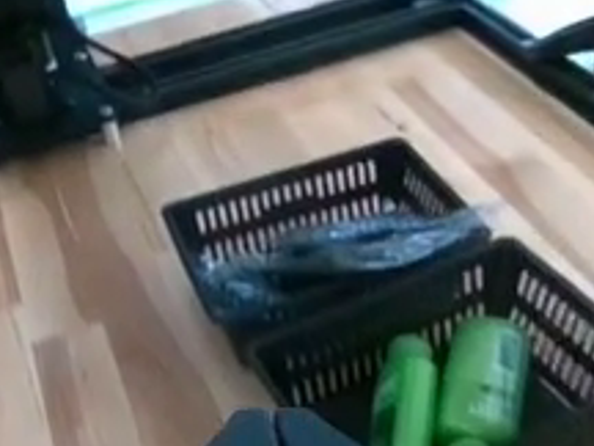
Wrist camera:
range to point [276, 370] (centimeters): 43.2
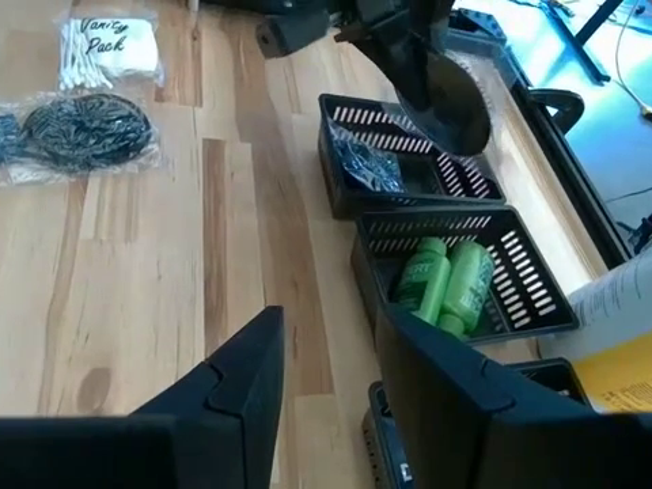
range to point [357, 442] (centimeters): 28.9
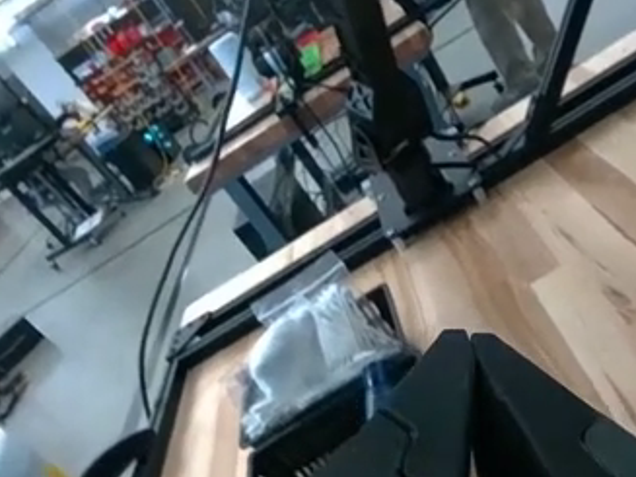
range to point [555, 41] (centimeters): 65.3
